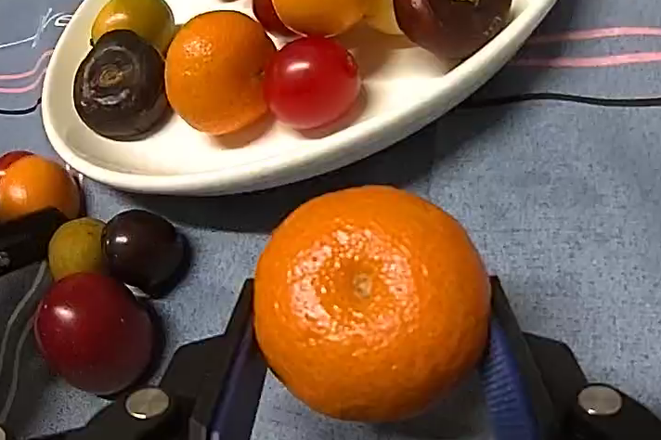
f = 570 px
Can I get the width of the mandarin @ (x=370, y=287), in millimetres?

43

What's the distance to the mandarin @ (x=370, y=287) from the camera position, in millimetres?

97

